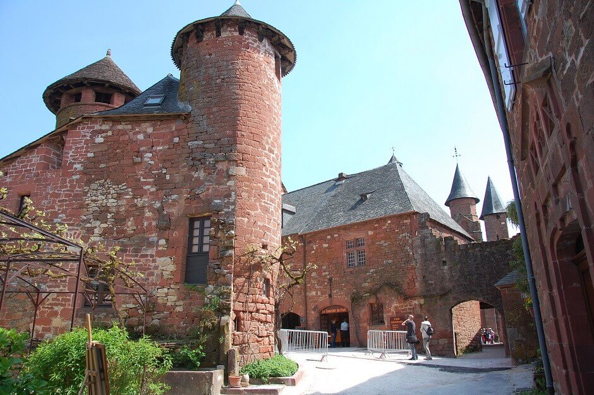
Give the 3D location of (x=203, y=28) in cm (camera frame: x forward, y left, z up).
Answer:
(1331, 273, 491)

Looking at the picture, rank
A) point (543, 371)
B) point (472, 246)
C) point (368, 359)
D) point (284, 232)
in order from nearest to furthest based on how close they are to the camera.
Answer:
point (543, 371) → point (368, 359) → point (472, 246) → point (284, 232)

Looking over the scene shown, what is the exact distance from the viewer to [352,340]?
1992 cm

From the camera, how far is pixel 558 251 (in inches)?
216

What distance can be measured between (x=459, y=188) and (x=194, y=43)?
959 inches

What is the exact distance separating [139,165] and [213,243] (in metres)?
3.31

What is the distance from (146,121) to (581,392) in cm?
1157

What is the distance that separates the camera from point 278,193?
12.8 metres

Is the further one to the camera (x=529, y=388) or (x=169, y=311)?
(x=169, y=311)

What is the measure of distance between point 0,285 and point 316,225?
564 inches

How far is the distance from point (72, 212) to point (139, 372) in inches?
266

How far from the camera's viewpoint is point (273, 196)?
12.3 metres

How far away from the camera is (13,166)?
13.6 metres

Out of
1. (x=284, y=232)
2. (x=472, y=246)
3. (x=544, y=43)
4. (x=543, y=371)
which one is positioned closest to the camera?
(x=544, y=43)

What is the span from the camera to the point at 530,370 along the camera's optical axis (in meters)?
11.1

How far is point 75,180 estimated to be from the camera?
12727 mm

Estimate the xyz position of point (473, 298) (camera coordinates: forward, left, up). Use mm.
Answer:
(17375, -6704, -3838)

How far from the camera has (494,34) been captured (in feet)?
22.9

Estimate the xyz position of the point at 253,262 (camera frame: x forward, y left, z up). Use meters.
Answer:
(11.08, 1.05, -1.58)

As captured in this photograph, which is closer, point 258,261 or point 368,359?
point 258,261

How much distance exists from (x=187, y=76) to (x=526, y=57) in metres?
10.0

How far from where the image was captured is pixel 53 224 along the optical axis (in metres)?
12.3
